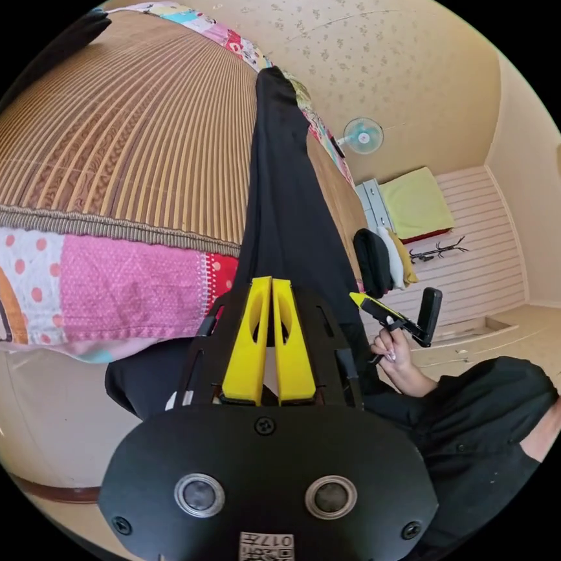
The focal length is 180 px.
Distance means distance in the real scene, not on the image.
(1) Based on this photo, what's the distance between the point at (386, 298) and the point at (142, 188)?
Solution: 296.5 cm
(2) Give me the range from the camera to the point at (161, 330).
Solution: 14.5 cm from the camera.
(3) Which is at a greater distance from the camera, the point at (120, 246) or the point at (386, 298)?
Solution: The point at (386, 298) is deeper.
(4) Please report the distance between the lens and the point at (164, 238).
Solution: Roughly 14.3 cm from the viewpoint.
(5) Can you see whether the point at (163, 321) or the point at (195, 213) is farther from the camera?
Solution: It's the point at (195, 213).
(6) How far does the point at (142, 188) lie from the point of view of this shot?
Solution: 13.0 cm.
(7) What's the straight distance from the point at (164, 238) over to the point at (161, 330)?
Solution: Estimated: 8.5 cm.
